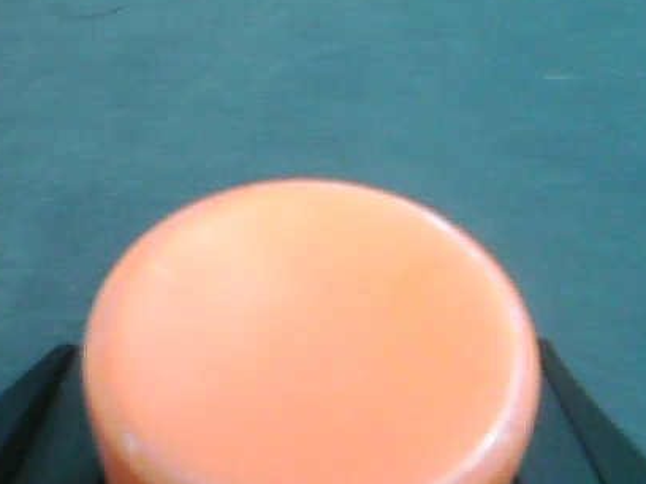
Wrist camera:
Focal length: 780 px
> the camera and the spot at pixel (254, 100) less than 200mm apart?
No
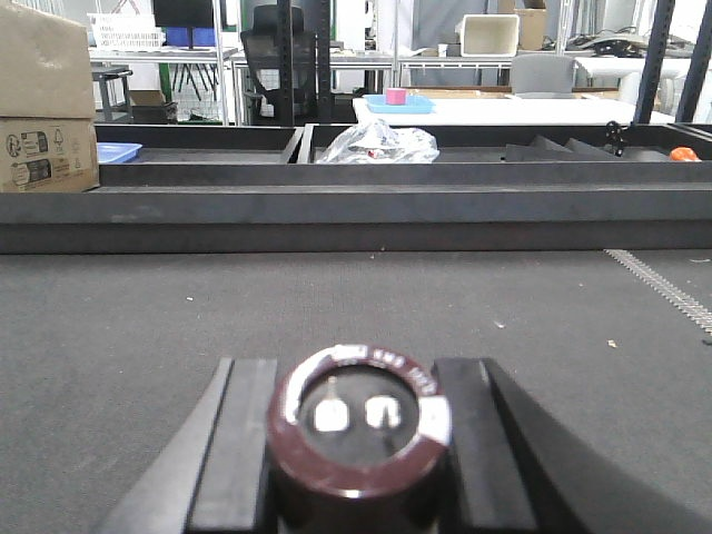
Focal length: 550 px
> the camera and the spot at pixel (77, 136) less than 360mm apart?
No
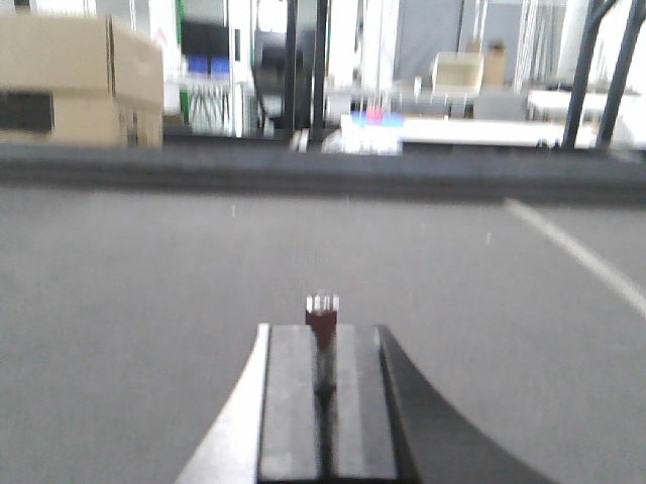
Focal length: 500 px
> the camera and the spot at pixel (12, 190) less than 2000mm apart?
Yes
